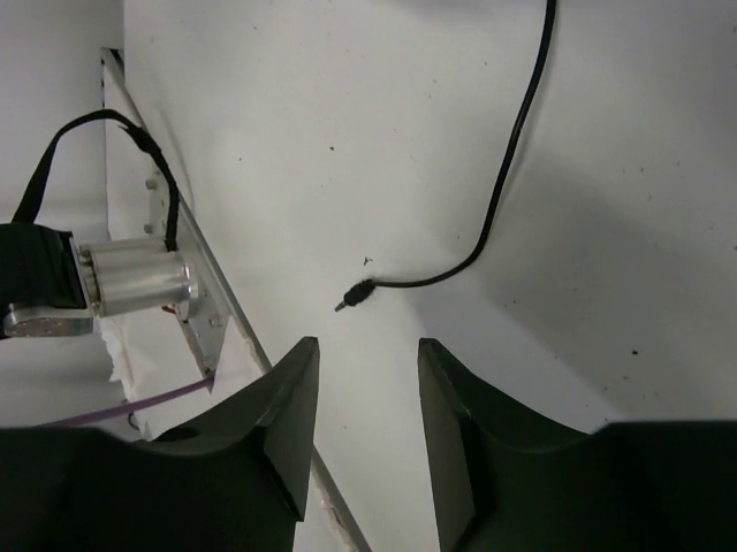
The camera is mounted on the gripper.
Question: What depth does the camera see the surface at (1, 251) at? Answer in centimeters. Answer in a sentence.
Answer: In camera coordinates, the surface at (1, 251) has a depth of 32.2 cm.

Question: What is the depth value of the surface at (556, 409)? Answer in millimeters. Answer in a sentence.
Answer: The distance between the lens and the surface at (556, 409) is 150 mm.

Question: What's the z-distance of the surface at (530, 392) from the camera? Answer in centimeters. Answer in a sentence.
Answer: The z-distance from the camera to the surface at (530, 392) is 15.7 cm.

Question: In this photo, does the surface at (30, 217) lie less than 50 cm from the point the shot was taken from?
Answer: Yes.

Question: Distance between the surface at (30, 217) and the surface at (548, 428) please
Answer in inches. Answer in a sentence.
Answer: From the surface at (30, 217) to the surface at (548, 428) it is 16.7 in.

